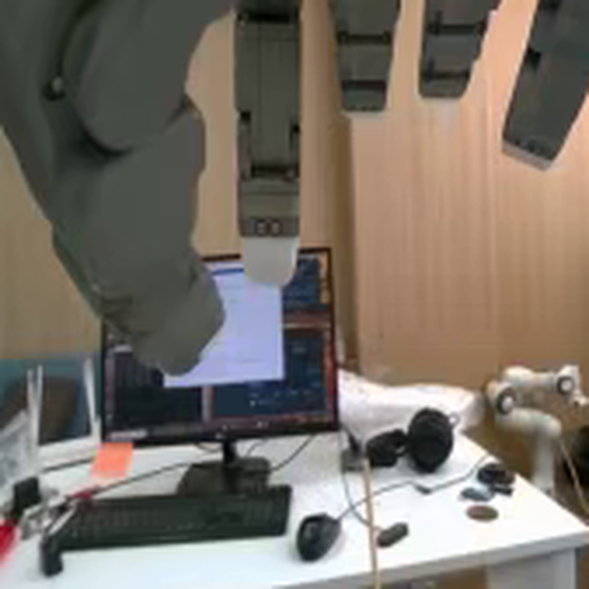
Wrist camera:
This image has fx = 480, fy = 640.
Quick sanity check: the spot at 461,475 more than 77 cm out from the camera? Write 1 for yes and 0 for no.
1
From this vantage point, how far off is the monitor at 294,381?
Around 110 cm.
Quick one: the spot at 217,395 or the spot at 534,207, which is farther out from the camera?
The spot at 534,207.
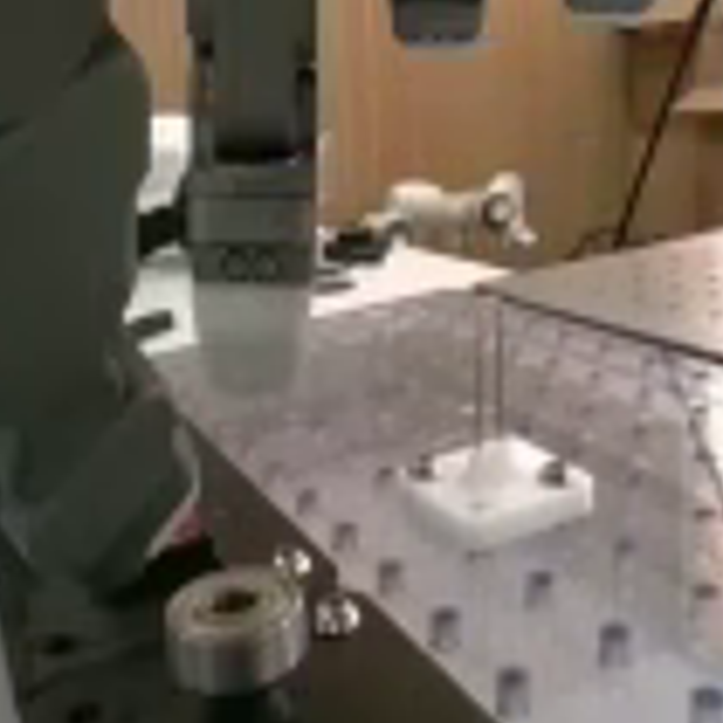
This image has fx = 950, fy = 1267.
Quick sanity check: the spot at 382,375 more than 76 cm out from the camera? Write 1 for yes and 0 for no.
0
From this vantage point, how far off is the spot at 416,154?
Around 296 cm.
Quick one: the spot at 623,120 or the spot at 430,278, which is farther out from the camera?
The spot at 623,120.
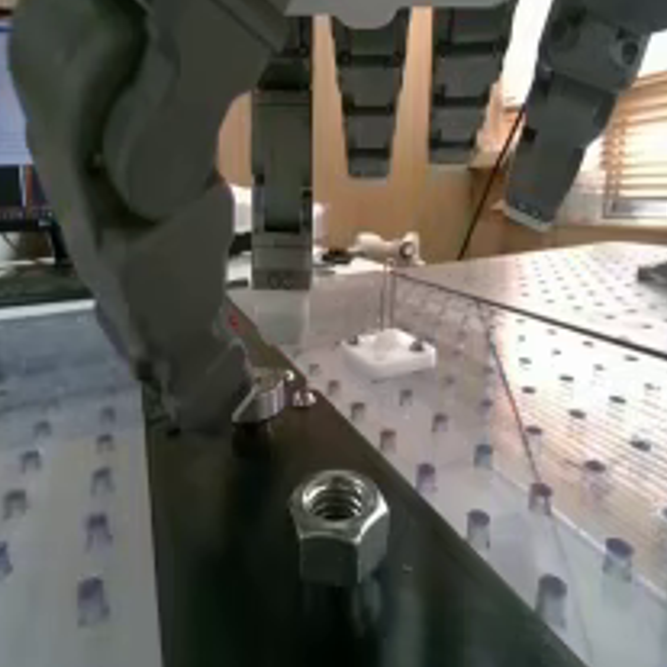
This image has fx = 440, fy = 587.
Quick sanity check: the dark strip at 217,565 more than 5.9 cm out from the camera? Write 1 for yes and 0 for no.
1
From this vantage point, how far off is the likely bearing at 262,397?
Around 14 cm.
Quick one: the spot at 462,665 or the spot at 517,59, which is farther out from the camera?
The spot at 517,59.
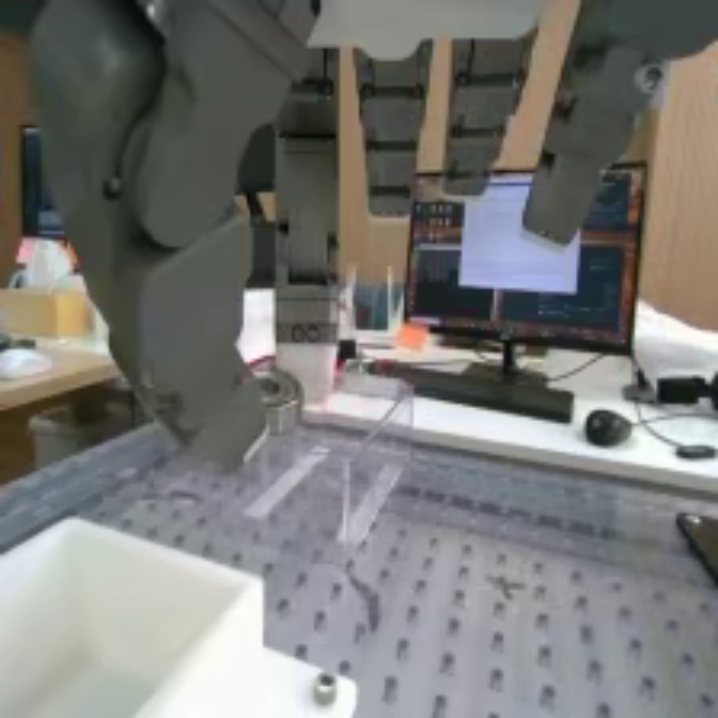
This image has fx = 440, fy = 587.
Quick sanity check: the spot at 274,540 more than 76 cm out from the camera? Write 1 for yes and 0 for no.
0
From this vantage point, how far off is the spot at 354,254?
Around 292 cm.
Quick one: the spot at 626,501 or the spot at 530,338, which is farther out from the camera?
The spot at 530,338.
